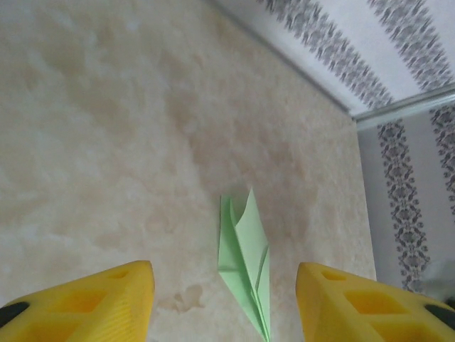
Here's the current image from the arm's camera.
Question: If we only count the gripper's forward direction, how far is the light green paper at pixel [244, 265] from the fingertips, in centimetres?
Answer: Approximately 21.6cm

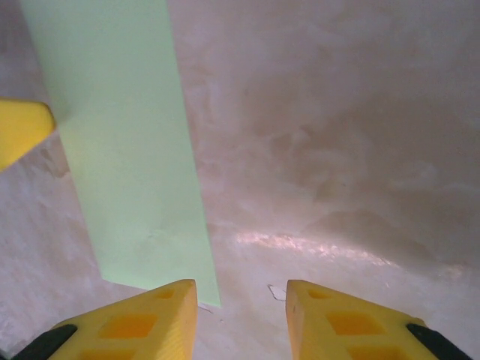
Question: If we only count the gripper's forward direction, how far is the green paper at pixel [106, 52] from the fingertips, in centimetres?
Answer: Approximately 8.7cm

